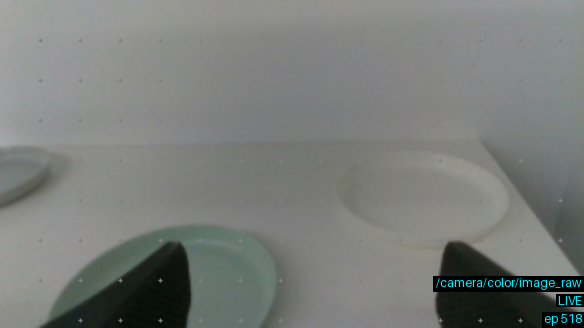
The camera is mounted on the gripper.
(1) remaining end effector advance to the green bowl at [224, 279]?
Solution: 22.3 centimeters
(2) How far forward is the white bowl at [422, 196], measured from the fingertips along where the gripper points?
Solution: 35.2 centimeters
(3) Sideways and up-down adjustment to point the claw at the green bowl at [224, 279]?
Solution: Left 7.0 centimeters, down 16.4 centimeters
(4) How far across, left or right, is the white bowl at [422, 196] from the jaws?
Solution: Right 14.8 centimeters
